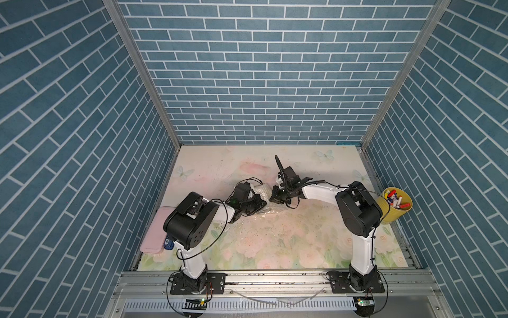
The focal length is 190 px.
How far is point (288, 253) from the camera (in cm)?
82.9
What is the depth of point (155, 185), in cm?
102.4
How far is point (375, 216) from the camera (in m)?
0.543
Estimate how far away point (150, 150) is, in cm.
97.8
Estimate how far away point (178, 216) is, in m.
0.509
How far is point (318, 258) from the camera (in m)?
0.819
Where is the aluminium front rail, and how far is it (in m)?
(130, 283), 0.761 m
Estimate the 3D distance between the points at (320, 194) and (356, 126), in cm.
71.2
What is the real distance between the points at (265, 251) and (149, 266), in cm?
47.9
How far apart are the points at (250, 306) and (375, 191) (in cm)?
80.8
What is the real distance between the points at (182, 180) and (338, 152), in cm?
93.1
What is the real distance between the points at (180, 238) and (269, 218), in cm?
50.3
